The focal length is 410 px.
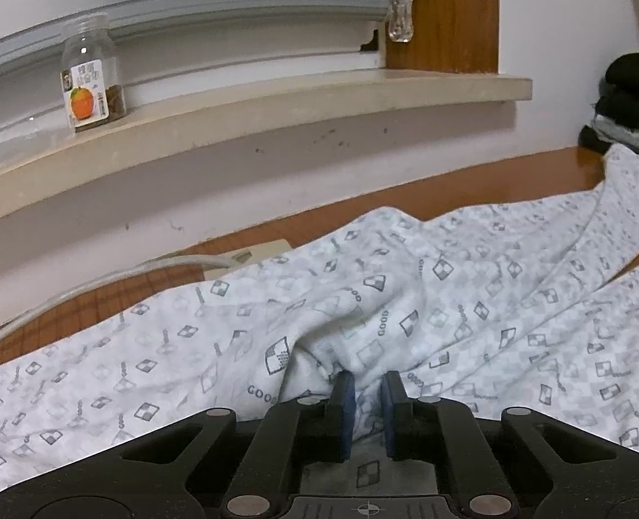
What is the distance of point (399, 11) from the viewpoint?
37.6cm

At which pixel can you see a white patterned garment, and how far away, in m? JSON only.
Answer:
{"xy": [470, 293], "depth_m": 0.211}

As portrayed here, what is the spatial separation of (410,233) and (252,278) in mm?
107

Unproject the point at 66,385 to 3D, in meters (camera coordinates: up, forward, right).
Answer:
(-0.064, 0.186, -0.139)

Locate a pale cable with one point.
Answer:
(84, 287)

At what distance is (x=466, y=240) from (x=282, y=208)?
0.526ft

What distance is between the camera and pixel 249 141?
31.7 cm

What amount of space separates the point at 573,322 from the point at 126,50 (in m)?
0.395

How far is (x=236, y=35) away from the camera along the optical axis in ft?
1.167

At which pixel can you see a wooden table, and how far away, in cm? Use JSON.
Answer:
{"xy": [552, 172], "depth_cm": 44.0}

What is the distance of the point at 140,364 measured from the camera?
0.200m

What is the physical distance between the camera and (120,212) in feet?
0.930

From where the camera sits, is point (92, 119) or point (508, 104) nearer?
point (92, 119)

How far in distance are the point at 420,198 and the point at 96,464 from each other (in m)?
0.354

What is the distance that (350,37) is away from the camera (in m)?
0.418

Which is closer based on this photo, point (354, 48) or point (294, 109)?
point (294, 109)

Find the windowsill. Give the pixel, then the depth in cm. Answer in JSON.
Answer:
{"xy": [304, 107], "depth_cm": 28.5}

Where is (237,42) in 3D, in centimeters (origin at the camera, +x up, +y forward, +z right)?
(21.2, 35.9, -8.5)

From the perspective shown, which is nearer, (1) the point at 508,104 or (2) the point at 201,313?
(2) the point at 201,313

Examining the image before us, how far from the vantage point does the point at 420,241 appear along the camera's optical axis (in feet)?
0.854

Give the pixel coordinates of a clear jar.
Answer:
(89,72)

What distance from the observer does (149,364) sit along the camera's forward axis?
0.200 m
